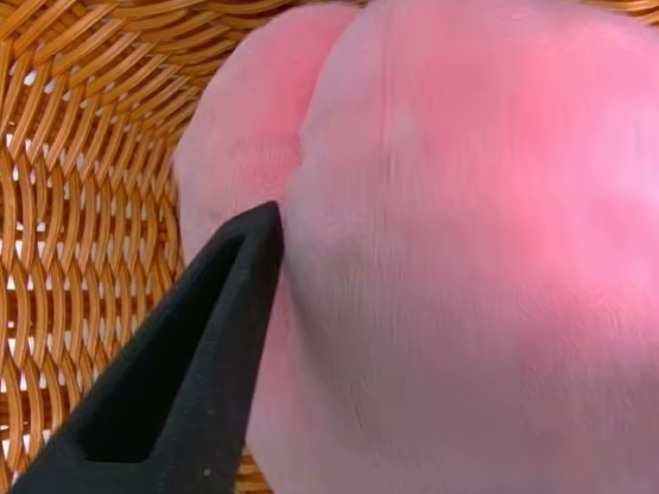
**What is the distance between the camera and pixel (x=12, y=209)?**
8.3 in

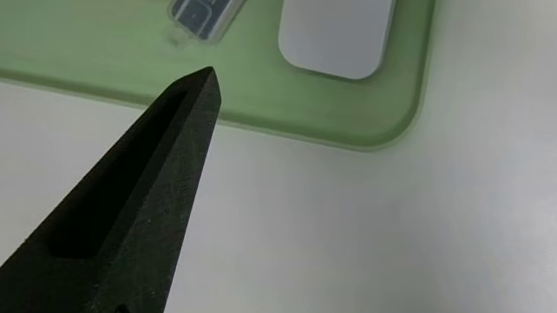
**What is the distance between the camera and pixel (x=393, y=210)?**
13.3 in

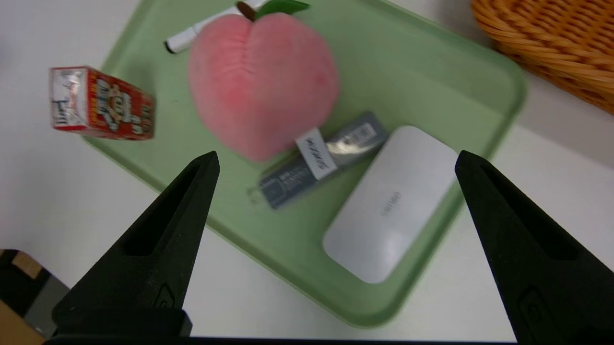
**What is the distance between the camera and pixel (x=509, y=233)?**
3.3 in

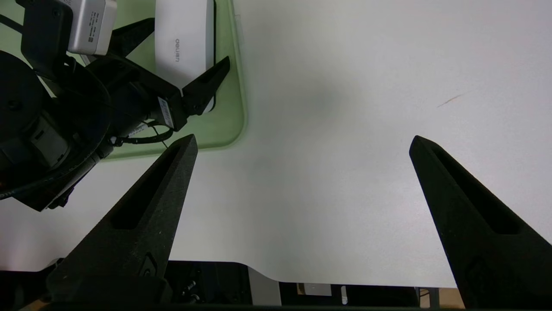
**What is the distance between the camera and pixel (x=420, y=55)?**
10.2 in

